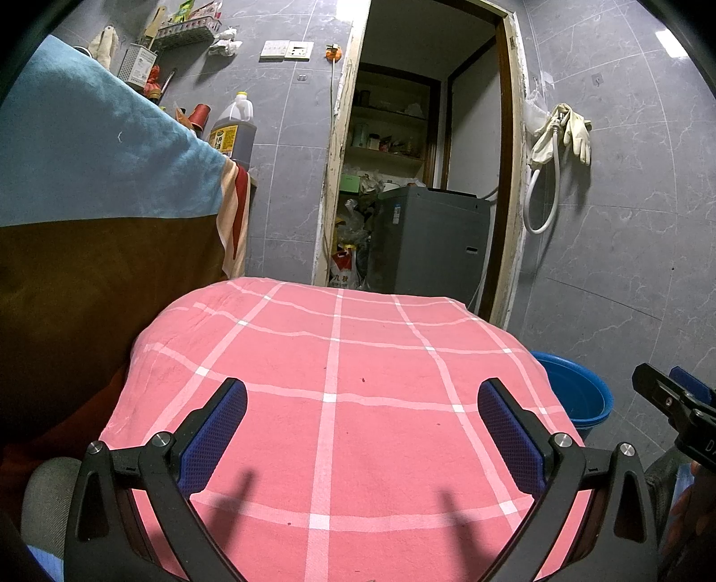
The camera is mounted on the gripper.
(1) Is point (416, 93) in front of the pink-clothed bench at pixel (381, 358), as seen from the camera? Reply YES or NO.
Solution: NO
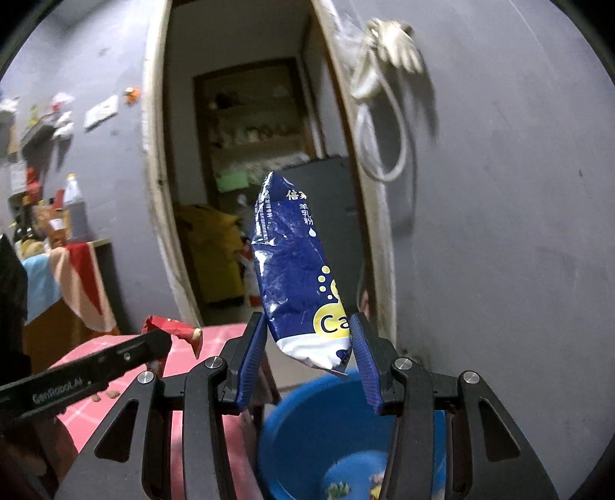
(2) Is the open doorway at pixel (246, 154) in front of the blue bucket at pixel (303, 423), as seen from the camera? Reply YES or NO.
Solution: NO
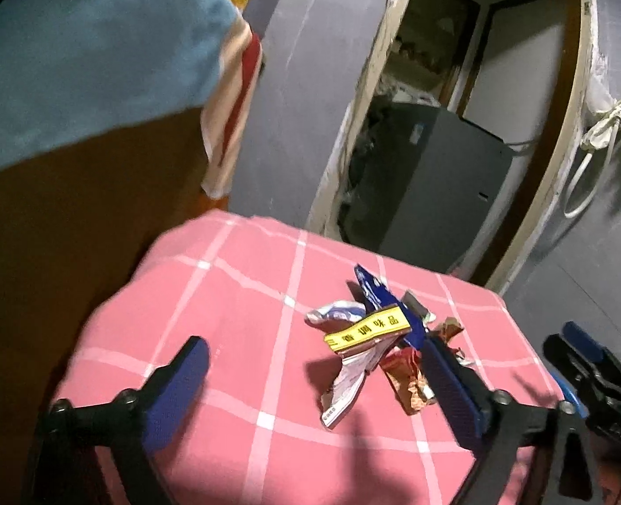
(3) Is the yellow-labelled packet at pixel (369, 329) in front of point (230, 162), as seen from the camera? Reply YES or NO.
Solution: YES
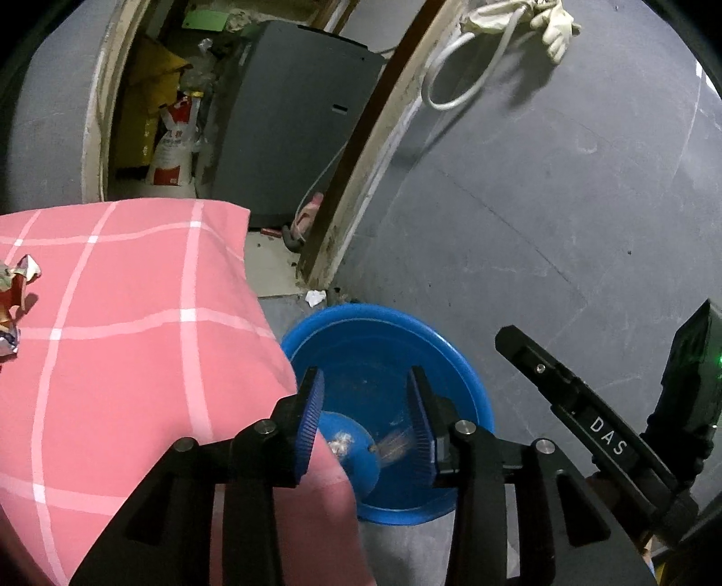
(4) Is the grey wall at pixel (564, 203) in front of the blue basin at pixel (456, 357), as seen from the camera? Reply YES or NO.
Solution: NO
